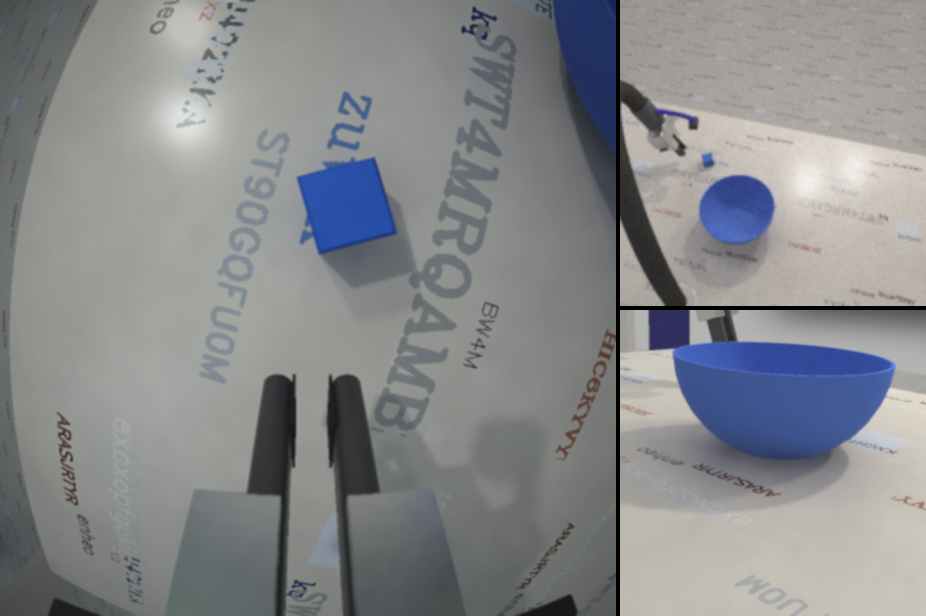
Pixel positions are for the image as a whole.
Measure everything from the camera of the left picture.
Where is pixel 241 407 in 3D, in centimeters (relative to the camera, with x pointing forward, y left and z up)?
(16.8, 3.3, -5.0)

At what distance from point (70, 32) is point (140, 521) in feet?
4.633

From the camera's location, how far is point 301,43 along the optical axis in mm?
136

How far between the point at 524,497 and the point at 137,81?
342 mm

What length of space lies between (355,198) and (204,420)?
132 mm

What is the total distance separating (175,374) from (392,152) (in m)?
0.152

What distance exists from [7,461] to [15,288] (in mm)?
1586

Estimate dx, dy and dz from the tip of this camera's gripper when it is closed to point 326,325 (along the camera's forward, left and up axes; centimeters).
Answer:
(3.9, -0.7, 2.4)

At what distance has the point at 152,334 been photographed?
0.536 ft

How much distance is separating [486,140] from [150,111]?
0.557 feet

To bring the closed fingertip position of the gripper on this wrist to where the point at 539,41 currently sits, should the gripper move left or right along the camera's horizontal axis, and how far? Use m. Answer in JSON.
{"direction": "right", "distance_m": 0.134}

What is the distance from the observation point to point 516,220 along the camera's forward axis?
0.483 ft

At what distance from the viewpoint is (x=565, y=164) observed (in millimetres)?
140

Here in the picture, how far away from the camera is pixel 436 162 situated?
0.475ft

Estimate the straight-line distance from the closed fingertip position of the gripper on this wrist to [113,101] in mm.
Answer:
181

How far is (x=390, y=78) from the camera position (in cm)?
13.8

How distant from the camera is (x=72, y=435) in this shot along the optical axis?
0.178 m

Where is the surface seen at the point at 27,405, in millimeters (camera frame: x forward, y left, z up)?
(177, 193, -67)

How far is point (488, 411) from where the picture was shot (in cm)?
16.4

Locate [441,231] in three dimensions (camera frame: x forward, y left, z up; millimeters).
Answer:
(150, -62, 36)

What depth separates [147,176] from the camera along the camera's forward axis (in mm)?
150
